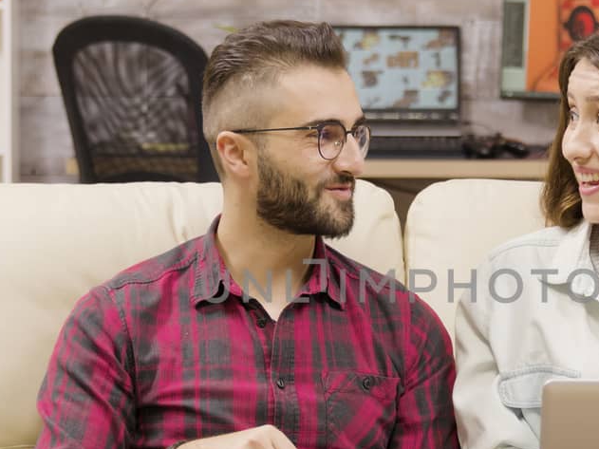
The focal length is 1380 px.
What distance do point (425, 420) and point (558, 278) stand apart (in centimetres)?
25

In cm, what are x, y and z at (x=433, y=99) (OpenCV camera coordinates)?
(43, -40, 443)

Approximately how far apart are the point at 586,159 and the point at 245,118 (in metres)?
0.45

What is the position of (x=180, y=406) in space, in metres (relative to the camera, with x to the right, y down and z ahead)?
(-0.15, 0.23, 1.76)

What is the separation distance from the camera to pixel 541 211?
1.97 metres

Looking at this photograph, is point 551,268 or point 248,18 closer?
point 551,268

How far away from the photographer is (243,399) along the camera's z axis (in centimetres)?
175

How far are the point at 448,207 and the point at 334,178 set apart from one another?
26cm

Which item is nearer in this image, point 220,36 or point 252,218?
point 252,218

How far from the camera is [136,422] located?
5.85ft

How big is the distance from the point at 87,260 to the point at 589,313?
0.69 metres

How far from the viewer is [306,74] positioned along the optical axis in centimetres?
184

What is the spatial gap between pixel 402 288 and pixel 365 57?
2.62 meters

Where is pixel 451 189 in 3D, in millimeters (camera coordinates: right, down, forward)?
(224, -52, 2039)

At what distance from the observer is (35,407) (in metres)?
1.89

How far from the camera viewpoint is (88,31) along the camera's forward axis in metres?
3.71

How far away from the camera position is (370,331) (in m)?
1.81

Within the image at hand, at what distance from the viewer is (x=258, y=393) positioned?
1755mm

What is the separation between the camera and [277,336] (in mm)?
1785

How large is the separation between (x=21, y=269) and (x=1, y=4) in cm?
242

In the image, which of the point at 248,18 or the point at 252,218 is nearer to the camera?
the point at 252,218
